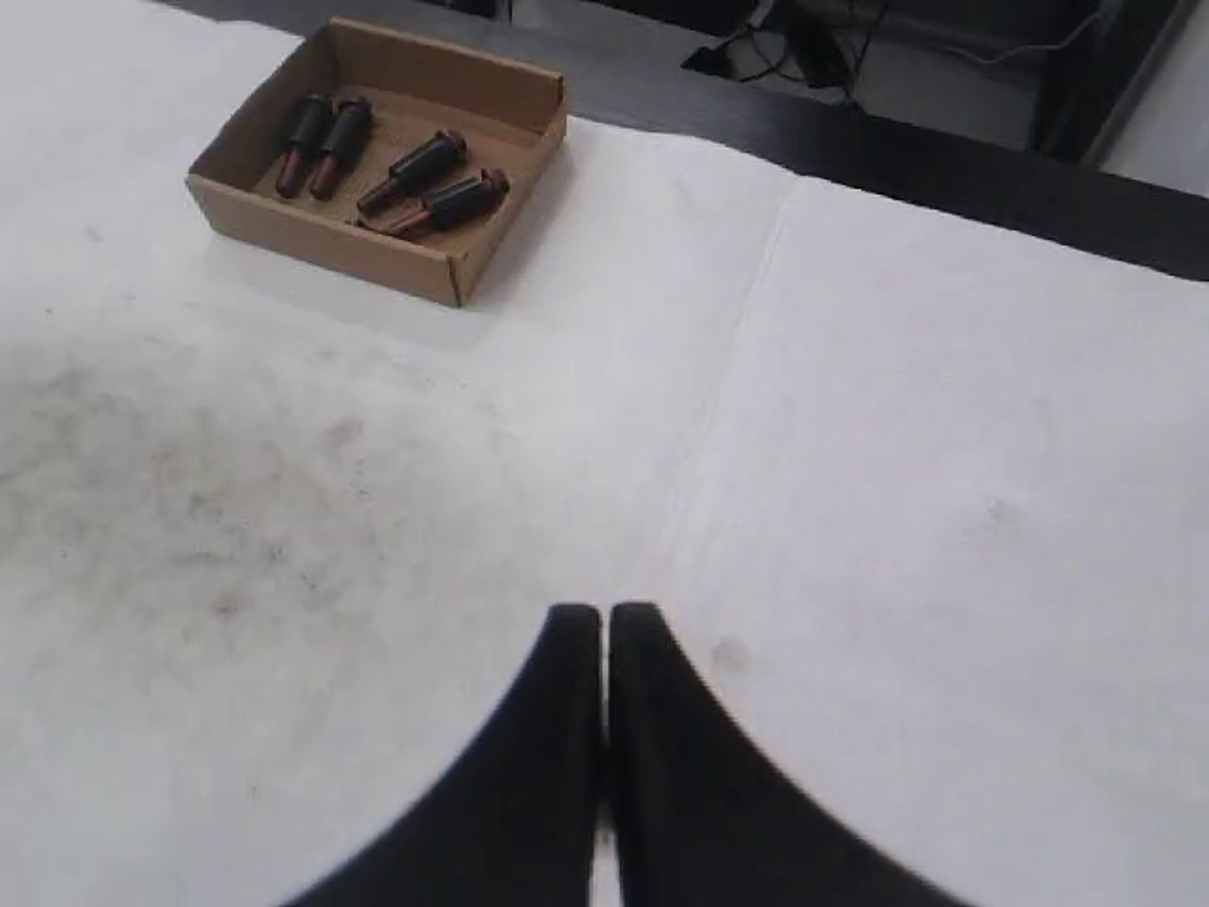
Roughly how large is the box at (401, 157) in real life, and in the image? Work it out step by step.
True size ≈ 16.8 cm
Opposite edges: (240, 106), (530, 198)
Size in pixels = √((530 − 240)² + (198 − 106)²) = 304 px
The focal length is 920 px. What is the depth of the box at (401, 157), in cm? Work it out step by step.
Distance = focal length × true size ÷ size in pixels = 920 × 16.8 ÷ 304 = 50.8 cm
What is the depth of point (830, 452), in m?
0.44
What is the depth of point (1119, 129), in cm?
138.7
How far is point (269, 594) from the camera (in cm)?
39.6
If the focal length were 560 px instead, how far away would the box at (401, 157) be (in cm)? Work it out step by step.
Distance = focal length × true size ÷ size in pixels = 560 × 16.8 ÷ 304 = 30.9 cm
